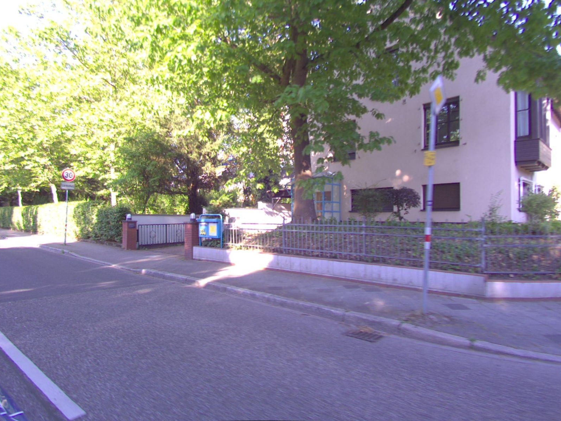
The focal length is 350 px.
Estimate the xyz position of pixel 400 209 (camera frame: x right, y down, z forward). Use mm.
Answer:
(5056, -34, 15048)

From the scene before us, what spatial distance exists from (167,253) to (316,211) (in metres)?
5.97

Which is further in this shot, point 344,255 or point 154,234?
point 154,234

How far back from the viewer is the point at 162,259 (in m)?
11.5

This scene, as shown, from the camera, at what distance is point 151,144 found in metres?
15.3

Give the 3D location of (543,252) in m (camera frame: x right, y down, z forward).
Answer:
(4.99, 0.77, 6.89)

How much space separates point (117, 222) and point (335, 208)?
10111 mm

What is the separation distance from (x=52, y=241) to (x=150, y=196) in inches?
221

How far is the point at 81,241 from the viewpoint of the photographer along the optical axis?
57.7 ft

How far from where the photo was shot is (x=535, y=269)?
599 centimetres

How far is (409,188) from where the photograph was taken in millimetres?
12409

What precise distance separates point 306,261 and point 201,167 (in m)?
11.4

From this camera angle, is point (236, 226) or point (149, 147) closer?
point (236, 226)

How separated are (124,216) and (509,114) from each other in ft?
50.9

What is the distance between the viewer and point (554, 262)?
6440 millimetres

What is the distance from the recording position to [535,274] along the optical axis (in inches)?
235

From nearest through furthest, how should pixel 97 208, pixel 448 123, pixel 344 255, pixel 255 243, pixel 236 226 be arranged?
pixel 344 255, pixel 255 243, pixel 236 226, pixel 448 123, pixel 97 208

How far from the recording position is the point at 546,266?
6206 mm

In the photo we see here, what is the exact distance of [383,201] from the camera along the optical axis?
1246 cm

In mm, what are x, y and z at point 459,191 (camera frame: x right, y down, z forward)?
(6788, -693, 13641)

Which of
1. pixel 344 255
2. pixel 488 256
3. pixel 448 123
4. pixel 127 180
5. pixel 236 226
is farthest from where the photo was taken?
pixel 127 180

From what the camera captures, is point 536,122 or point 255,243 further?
point 536,122

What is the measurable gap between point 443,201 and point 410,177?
1.60 m
